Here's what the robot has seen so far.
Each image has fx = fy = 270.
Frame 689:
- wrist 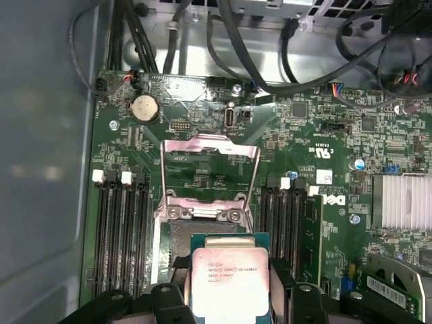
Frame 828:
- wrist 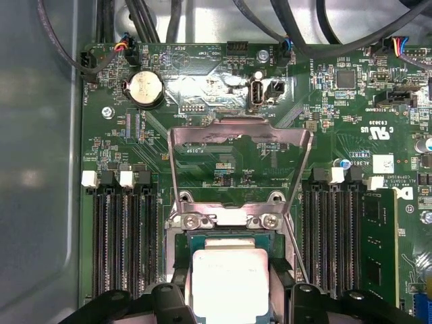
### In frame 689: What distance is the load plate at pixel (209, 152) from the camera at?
around 21.4 centimeters

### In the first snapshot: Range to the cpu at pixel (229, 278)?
around 14.5 centimeters

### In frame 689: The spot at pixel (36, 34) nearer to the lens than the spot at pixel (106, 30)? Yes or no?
yes

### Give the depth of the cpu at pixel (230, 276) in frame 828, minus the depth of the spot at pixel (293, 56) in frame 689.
-9.4 centimeters

